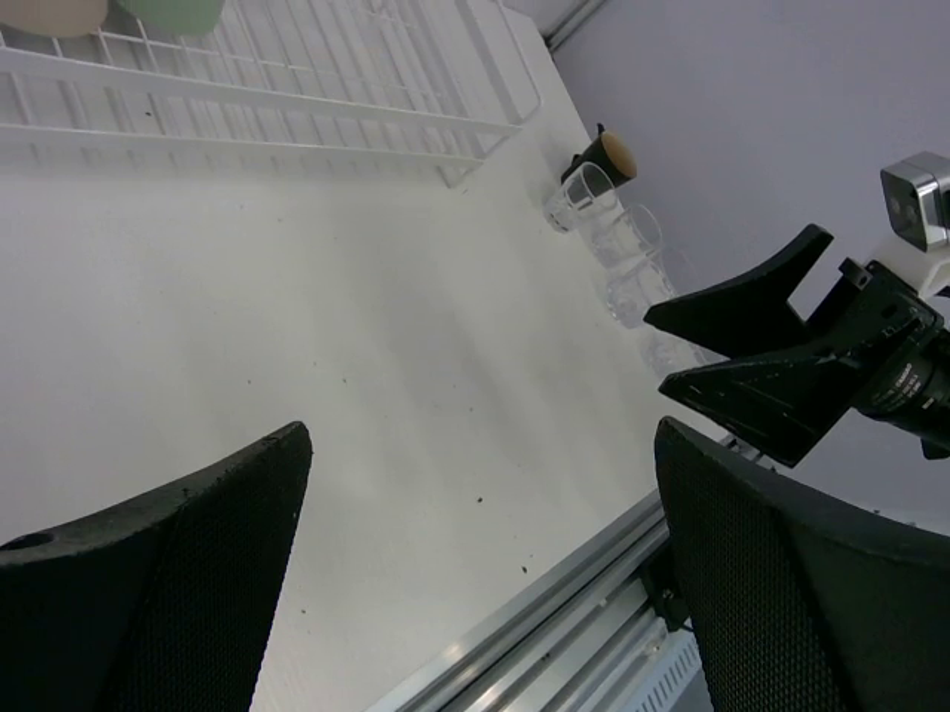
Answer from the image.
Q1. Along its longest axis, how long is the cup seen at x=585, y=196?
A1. 9.1 cm.

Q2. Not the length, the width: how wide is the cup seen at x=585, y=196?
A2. 5.7 cm.

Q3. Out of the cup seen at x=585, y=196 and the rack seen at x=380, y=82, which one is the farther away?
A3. The cup.

